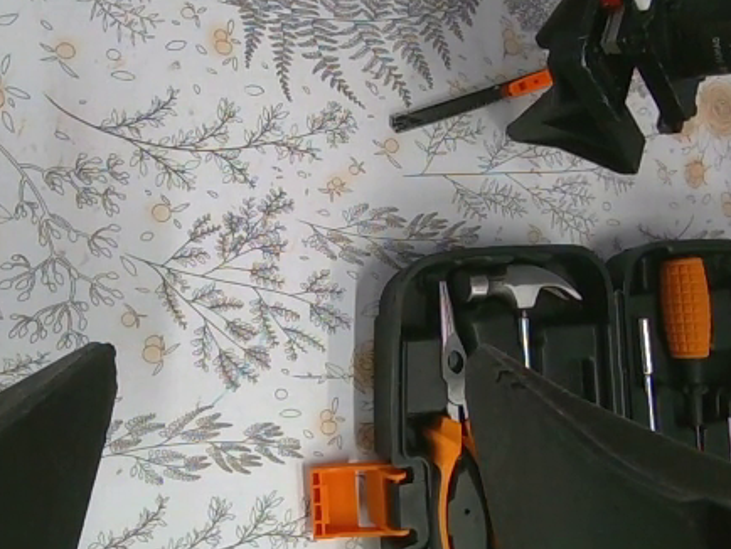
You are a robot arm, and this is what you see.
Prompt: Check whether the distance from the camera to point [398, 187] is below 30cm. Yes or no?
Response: no

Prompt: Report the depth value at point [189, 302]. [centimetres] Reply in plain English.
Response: Its depth is about 31.9cm.

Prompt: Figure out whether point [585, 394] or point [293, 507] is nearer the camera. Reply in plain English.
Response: Point [293, 507].

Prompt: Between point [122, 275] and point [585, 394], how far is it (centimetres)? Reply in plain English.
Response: I'd say 26.5cm.

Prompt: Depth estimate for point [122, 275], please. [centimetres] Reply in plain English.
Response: That's 30.6cm.

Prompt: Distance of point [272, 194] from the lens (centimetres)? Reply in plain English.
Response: Its depth is about 34.0cm.

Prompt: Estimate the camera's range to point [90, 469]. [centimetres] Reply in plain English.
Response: I'd say 12.6cm.

